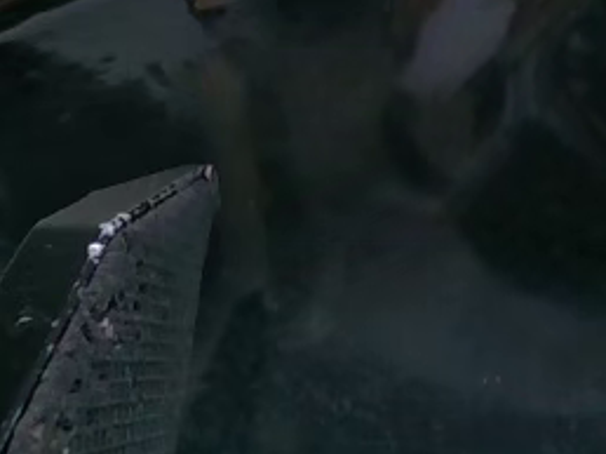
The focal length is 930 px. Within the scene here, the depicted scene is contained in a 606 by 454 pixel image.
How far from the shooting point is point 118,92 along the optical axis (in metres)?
0.135

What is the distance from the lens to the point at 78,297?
72mm

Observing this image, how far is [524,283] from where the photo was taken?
0.341 feet

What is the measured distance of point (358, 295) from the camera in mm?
108

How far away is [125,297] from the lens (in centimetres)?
8.1

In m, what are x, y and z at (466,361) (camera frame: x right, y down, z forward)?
(0.018, 0.014, 0.100)

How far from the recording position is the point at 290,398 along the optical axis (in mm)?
103

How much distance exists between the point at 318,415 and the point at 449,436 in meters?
0.014

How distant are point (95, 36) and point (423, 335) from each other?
7.0 centimetres

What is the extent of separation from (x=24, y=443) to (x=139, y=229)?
0.083 feet

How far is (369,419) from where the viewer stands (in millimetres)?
99

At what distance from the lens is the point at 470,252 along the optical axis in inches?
4.25

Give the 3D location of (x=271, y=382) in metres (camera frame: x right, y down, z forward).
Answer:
(-0.003, 0.017, 0.104)

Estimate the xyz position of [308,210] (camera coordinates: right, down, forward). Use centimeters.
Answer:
(0.1, -0.2, 11.7)

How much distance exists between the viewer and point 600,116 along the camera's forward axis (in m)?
0.108

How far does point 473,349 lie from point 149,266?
36 millimetres
